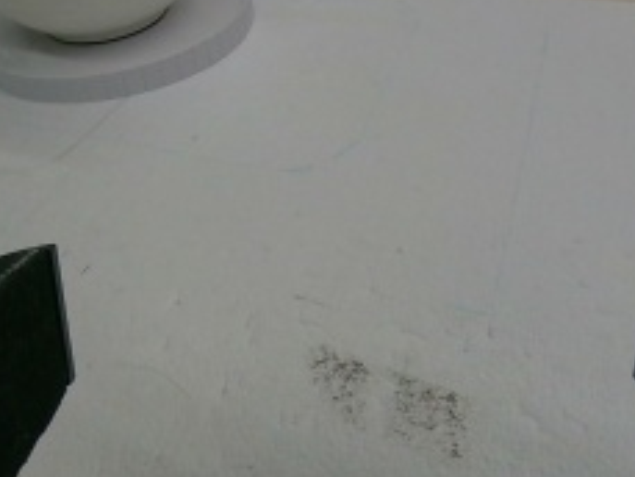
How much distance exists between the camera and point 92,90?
1.024 ft

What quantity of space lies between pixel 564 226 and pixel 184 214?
14.9 centimetres

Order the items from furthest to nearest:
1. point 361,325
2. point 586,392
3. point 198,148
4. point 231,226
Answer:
1. point 198,148
2. point 231,226
3. point 361,325
4. point 586,392

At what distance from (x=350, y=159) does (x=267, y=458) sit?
0.140 metres

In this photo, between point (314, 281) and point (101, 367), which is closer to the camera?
point (101, 367)

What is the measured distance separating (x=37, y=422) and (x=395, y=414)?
12.1 centimetres

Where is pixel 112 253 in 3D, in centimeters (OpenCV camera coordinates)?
(-8.1, 0.6, 23.4)

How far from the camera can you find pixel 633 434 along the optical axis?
6.81 inches

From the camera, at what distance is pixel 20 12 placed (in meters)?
0.304

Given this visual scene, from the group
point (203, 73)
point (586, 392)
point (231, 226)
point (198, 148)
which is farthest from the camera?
point (203, 73)

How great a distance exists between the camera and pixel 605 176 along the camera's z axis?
0.250m

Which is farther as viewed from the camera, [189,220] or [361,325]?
[189,220]

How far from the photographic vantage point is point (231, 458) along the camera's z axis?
17.2 centimetres

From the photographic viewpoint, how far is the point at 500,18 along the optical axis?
0.351m

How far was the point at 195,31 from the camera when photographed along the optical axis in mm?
334

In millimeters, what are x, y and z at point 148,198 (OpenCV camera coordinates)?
(-73, -17, 257)

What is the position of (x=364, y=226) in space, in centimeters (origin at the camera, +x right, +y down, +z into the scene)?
(1.8, -0.5, 23.8)

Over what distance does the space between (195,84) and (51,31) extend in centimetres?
8.4

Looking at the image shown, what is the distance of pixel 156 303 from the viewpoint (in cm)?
21.5

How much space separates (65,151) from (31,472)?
0.163 m

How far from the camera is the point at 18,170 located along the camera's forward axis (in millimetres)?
276

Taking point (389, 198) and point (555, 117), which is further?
point (555, 117)

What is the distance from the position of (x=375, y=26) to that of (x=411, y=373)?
231mm
